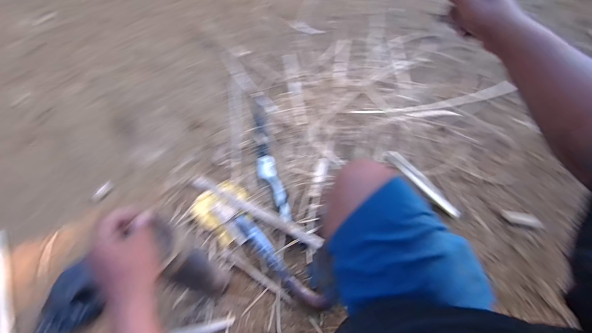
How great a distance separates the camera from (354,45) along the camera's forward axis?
131.3 cm

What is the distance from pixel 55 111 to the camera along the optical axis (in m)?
1.163

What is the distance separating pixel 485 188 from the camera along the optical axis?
1002 mm

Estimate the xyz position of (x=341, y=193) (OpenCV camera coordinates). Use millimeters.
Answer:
(80, 48, 520)

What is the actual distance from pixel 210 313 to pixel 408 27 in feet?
5.060

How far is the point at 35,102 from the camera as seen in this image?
46.84 inches

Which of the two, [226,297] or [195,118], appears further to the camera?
[195,118]

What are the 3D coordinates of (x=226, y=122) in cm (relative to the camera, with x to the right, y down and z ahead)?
(-26.3, -16.6, 110.8)

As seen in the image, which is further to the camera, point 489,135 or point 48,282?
point 489,135

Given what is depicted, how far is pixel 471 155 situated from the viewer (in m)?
1.057

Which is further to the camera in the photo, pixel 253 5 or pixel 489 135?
pixel 253 5

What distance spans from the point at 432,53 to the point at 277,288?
1238mm

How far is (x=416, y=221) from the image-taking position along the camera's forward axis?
17.71 inches

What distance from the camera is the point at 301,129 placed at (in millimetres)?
1089

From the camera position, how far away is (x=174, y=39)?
1394 millimetres

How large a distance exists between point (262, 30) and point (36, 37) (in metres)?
1.197

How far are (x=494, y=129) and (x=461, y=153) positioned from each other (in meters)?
0.188

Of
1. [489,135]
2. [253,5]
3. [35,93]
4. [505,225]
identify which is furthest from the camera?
[253,5]

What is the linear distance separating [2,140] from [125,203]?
0.566 metres

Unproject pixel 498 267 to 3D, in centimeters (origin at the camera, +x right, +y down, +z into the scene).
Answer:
(61.0, 30.4, 88.3)

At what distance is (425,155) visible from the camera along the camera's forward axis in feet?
3.408

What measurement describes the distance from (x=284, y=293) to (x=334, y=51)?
39.40 inches

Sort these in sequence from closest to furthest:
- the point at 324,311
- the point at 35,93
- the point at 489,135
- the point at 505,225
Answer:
the point at 324,311 < the point at 505,225 < the point at 489,135 < the point at 35,93
